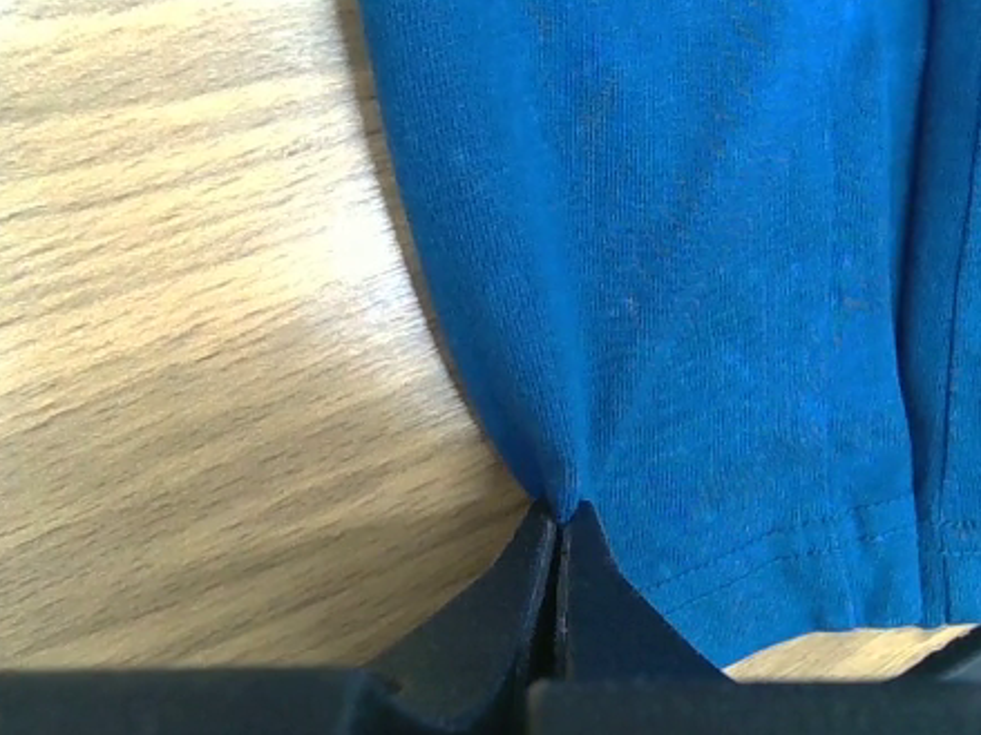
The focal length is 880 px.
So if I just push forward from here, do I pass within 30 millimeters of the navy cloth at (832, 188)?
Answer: No
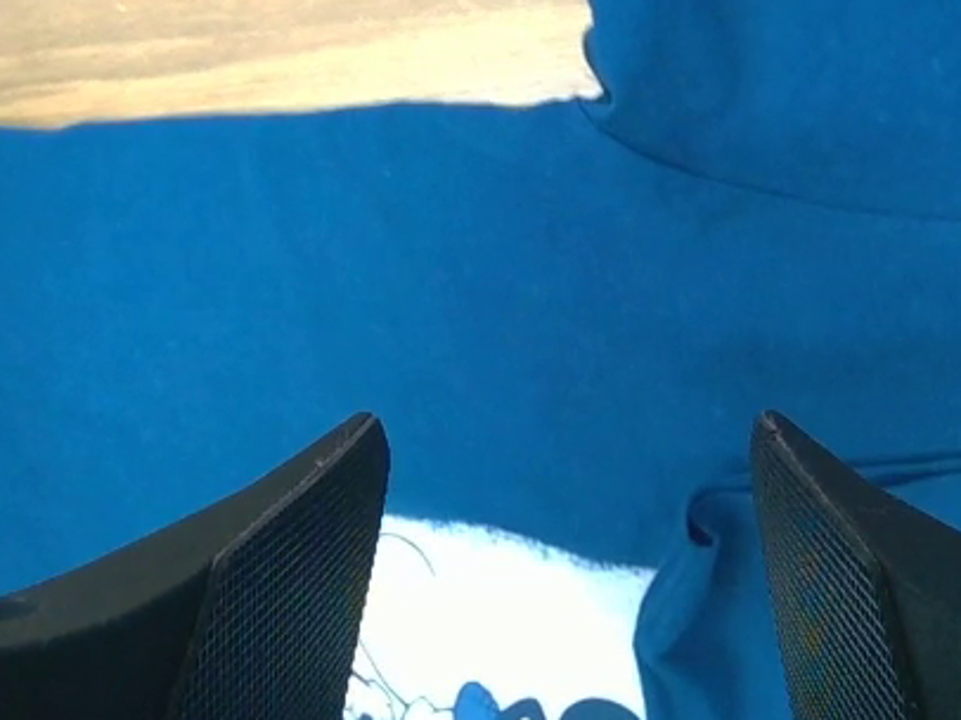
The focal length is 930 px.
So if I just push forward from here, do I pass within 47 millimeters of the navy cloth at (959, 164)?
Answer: No
